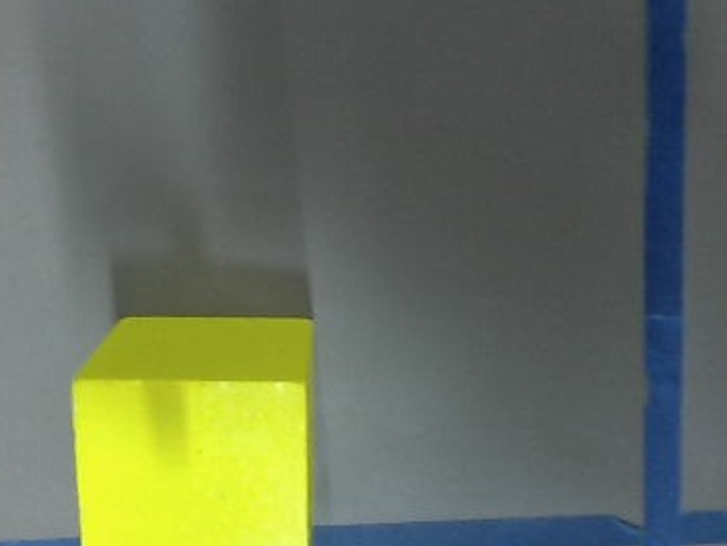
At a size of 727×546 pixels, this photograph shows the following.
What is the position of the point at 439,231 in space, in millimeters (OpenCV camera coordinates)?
(19, -10, 243)

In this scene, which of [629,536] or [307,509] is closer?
[307,509]

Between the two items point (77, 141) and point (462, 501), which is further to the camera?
point (462, 501)

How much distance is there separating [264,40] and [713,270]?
127 millimetres

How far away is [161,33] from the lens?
0.230m

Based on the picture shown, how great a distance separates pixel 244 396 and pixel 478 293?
7.4 cm

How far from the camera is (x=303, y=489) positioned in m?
0.206

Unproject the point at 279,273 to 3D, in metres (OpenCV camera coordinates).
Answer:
(-0.022, 0.000, 0.245)

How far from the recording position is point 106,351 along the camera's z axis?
21.9 cm

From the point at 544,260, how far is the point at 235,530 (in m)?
0.102

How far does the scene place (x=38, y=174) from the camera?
0.780ft

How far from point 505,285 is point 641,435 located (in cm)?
5.5

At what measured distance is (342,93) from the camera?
23.4cm

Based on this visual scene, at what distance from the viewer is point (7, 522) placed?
0.849ft

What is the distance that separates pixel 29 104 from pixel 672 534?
0.665 ft

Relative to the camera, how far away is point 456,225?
24.2 cm

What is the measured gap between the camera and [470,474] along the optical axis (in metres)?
0.258

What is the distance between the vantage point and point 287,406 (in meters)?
0.203

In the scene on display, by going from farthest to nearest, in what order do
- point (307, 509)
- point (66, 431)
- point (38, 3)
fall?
point (66, 431) → point (38, 3) → point (307, 509)

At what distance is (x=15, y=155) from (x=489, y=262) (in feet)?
0.401

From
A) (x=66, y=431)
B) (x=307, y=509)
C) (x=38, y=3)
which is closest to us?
(x=307, y=509)

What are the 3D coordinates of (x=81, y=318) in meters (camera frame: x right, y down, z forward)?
(-0.073, 0.012, 0.247)

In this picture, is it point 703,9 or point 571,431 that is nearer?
point 703,9
